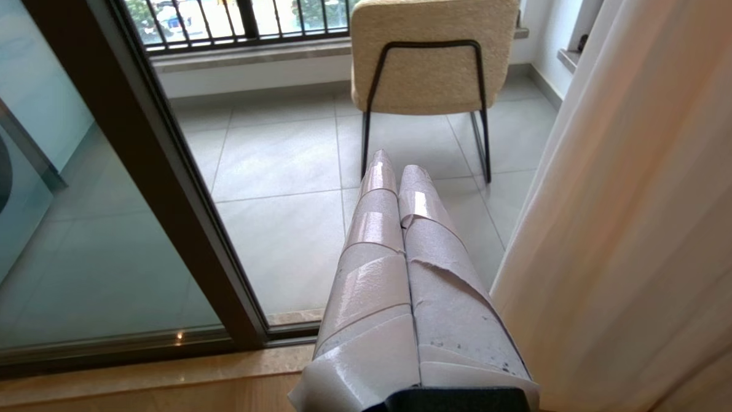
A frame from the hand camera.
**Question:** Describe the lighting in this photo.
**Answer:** Natural daylight from outside

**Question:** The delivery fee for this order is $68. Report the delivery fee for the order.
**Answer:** The delivery fee is $68.

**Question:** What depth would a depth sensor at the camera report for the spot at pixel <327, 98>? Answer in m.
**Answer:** It's about 2.25 meters away.

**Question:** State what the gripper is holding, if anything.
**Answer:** Nothing

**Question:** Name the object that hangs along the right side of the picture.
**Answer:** A pale curtain

